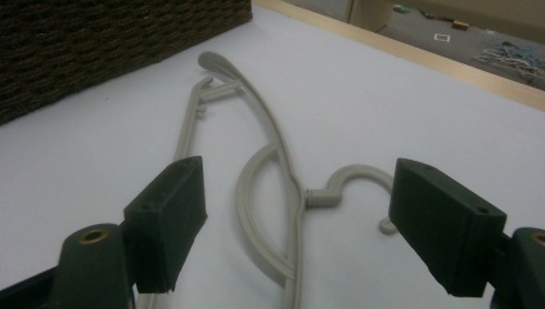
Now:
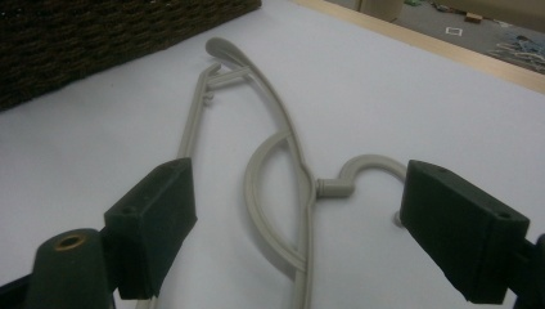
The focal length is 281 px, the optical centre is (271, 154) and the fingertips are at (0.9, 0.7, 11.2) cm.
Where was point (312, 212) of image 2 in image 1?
[301, 222]
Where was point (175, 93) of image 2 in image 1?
[168, 106]
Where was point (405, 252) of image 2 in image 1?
[391, 259]
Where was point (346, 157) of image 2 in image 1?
[334, 168]
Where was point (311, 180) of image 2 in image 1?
[300, 191]
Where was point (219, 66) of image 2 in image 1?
[211, 79]
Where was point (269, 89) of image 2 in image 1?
[260, 102]
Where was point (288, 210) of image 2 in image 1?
[278, 220]
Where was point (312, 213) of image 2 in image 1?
[302, 222]
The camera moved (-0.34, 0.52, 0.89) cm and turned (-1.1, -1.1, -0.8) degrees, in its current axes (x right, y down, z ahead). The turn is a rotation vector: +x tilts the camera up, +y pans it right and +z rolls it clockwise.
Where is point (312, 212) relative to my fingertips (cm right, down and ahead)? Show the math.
Same point in image 1: (301, 222)
Lens distortion: small
With the camera's turn undone = (301, 222) rotated by (1.1, 1.1, 0.8) degrees = (305, 217)
Shift in x = 305 - 312 = -7 px, too small to triangulate
Depth ~ 19.6 cm
Right of the camera = (x - centre x) * depth / focal length = (312 - 271) * 19.6 / 281 = 2.9 cm
Down from the camera = (y - centre y) * depth / focal length = (212 - 154) * 19.6 / 281 = 4.0 cm
From the fingertips = (right, down, depth) - fingertips = (2.9, 4.0, 19.6) - (0.9, 0.7, 11.2) = (2.0, 3.3, 8.4) cm
Would closing now pinch that exact spot? no
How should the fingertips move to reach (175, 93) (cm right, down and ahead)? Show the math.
Same point in image 1: (168, 106)
Lens distortion: small
With the camera's turn undone = (168, 106) rotated by (1.1, 1.1, 0.8) degrees = (174, 99)
Shift in y = 99 - 93 = 6 px, too small to triangulate
Depth ~ 29.4 cm
Right of the camera ~ -10.2 cm
Down from the camera ~ -6.4 cm
From the fingertips = (right, down, depth) - fingertips = (-10.2, -6.4, 29.4) - (0.9, 0.7, 11.2) = (-11.1, -7.1, 18.2) cm
Would closing now pinch that exact spot? no
